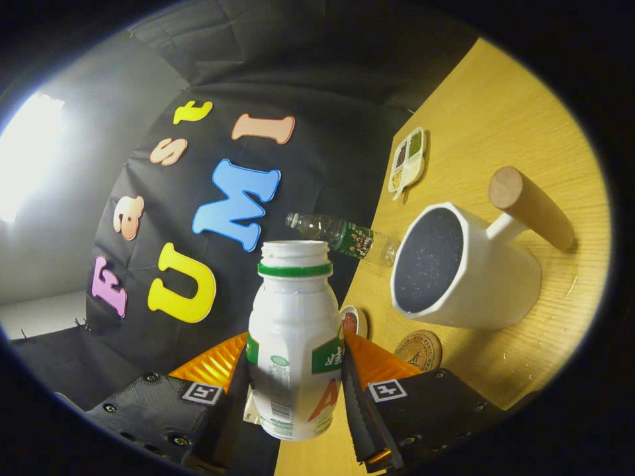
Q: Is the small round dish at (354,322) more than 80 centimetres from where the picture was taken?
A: No
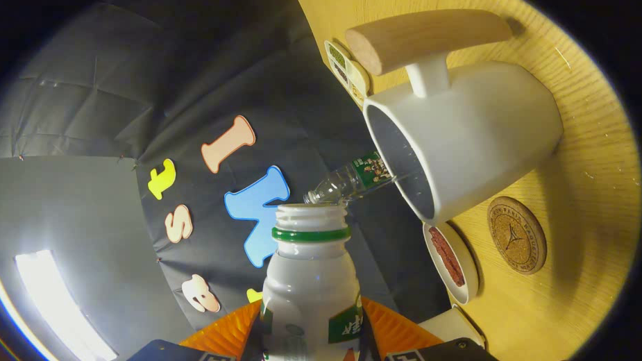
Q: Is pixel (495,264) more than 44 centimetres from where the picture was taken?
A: No
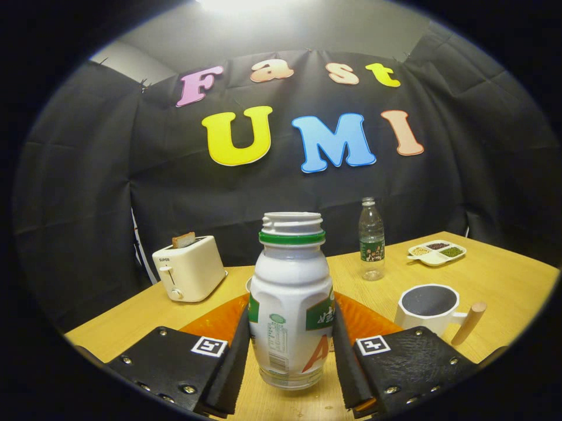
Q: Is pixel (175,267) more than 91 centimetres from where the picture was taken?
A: No
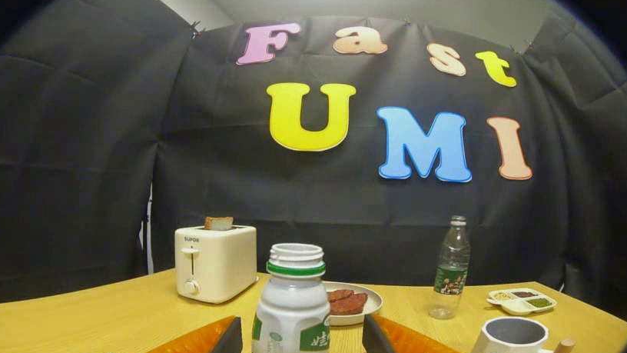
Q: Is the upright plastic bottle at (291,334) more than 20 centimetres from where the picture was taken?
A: No
